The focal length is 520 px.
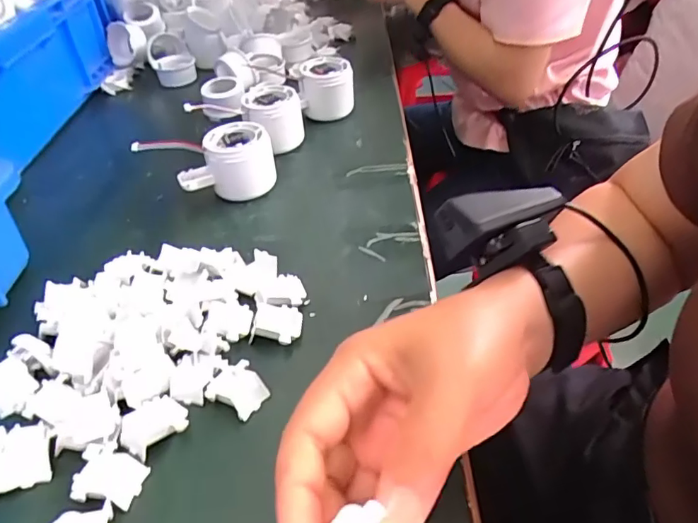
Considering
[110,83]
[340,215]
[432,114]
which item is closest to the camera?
[340,215]

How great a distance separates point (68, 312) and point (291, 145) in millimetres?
265

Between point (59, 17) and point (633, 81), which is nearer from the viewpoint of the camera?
point (59, 17)

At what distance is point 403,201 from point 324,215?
70mm

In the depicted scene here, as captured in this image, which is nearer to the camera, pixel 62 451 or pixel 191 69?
pixel 62 451

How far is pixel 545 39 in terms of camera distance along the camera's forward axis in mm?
633

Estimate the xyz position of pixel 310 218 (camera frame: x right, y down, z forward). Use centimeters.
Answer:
(-3.2, -3.6, 43.7)

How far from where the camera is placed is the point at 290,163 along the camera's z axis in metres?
0.513

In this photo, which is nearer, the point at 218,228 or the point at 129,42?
the point at 218,228

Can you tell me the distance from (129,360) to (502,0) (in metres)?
0.591

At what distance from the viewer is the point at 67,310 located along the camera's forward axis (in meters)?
0.351

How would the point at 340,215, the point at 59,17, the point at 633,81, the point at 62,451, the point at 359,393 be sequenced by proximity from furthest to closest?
the point at 633,81 > the point at 59,17 > the point at 340,215 > the point at 62,451 > the point at 359,393

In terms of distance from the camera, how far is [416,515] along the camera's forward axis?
171 mm

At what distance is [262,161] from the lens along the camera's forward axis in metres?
0.454

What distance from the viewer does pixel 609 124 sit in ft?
2.332

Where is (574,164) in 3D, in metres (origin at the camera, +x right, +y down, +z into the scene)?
(0.315, -0.136, 0.722)

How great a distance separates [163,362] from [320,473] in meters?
0.160

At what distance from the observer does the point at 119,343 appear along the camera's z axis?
32.5 cm

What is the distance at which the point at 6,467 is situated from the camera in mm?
274

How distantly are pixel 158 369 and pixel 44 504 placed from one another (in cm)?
8.5

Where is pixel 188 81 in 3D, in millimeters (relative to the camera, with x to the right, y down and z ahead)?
(-212, -238, 684)

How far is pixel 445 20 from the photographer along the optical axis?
71.1 cm

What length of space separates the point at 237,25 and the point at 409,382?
63.7 cm
